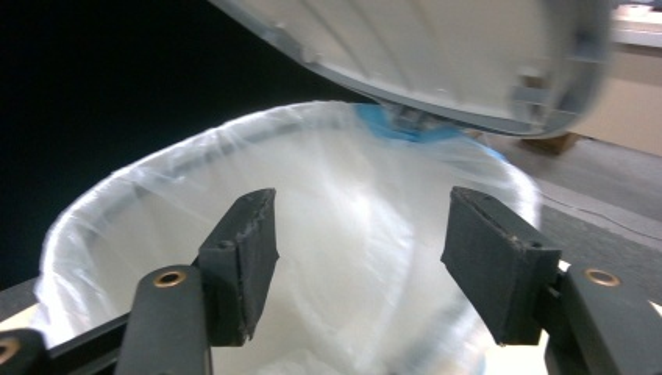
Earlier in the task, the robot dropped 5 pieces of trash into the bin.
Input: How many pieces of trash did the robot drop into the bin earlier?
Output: The robot dropped 5 pieces of trash into the bin.
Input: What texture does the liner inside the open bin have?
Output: Wrinkled and creased
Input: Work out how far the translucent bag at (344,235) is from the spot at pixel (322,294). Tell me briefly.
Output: Best guess: 63 mm.
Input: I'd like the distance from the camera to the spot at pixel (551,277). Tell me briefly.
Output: Somewhere near 69 mm.
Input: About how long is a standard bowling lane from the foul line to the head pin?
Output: It is about 60 feet, or roughly 18 meters, long.
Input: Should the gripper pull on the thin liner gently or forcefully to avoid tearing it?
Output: Gently
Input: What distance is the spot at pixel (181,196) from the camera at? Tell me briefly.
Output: I'd say 214 mm.
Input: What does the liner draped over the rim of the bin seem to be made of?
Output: It seems to be made of thin plastic film.
